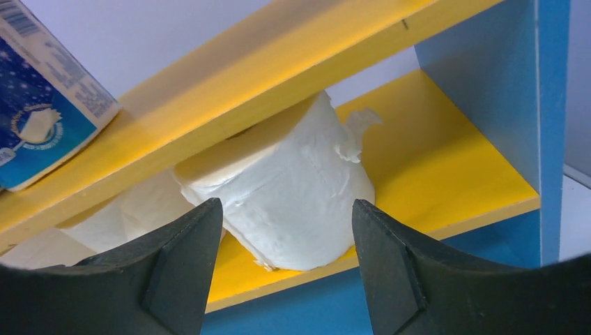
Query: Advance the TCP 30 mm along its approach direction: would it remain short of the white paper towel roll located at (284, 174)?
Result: nope
